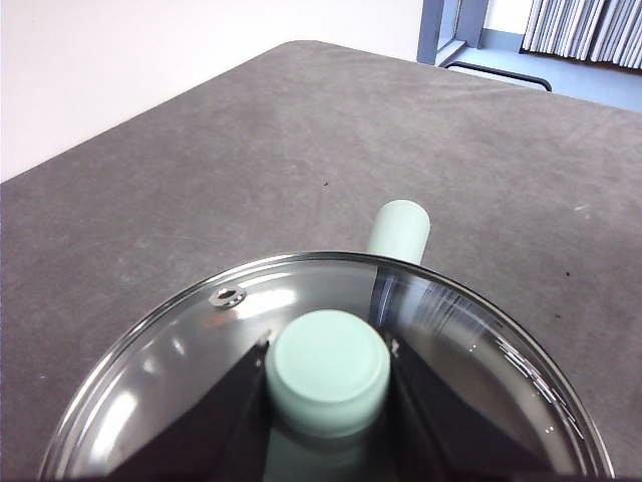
<question>What's the depth to the surface at x=4, y=220? A rough figure will do.</question>
<answer>Roughly 432 mm from the viewpoint.</answer>
<question>Can you tell me which is farther away, the surface at x=178, y=420 or the surface at x=423, y=108?</question>
<answer>Looks like the surface at x=423, y=108.</answer>
<question>I want to know how far the surface at x=353, y=337 is from the camera. A rough figure will do.</question>
<answer>It's about 114 mm away.</answer>
<question>Which one is more in the foreground, the surface at x=89, y=241 or the surface at x=150, y=447?</question>
<answer>That would be the surface at x=150, y=447.</answer>
<question>How far does the camera sit from the surface at x=105, y=143? A rough figure will do.</question>
<answer>The camera is 542 mm from the surface at x=105, y=143.</answer>
<question>From the surface at x=178, y=420, how far is the surface at x=89, y=241? A rough figure will do.</question>
<answer>381 mm or so.</answer>
<question>In the actual world, the surface at x=4, y=220 is how far from the surface at x=105, y=143? A rough figure will do.</question>
<answer>Around 152 mm.</answer>
